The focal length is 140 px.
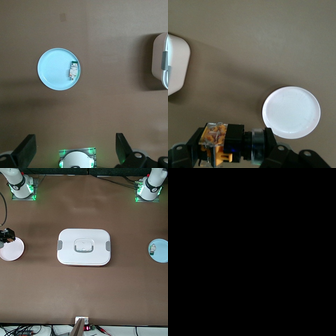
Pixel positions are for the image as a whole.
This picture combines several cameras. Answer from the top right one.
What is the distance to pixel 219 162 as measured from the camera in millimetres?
123

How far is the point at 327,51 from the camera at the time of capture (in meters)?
0.420

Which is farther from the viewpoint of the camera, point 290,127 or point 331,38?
point 290,127

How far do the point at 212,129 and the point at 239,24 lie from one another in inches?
14.86

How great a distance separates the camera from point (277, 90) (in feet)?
1.445

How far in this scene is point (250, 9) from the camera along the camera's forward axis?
0.419 meters

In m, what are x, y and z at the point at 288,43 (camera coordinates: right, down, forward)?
(0.112, -0.125, 0.427)

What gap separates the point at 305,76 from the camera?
441 mm

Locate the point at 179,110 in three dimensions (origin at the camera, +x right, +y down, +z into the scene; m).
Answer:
(-0.288, 0.105, 0.520)

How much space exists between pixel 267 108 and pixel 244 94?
0.092 m

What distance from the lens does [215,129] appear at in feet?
0.450

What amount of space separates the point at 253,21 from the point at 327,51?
0.798 ft

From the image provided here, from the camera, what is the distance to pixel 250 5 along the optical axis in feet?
1.365

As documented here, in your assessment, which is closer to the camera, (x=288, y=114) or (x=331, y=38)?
(x=331, y=38)

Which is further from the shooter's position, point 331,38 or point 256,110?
point 256,110

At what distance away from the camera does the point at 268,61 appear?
1.459ft

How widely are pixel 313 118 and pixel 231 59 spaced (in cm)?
33.8

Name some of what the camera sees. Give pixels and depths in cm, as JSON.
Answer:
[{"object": "orange switch", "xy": [223, 141], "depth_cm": 12.4}]
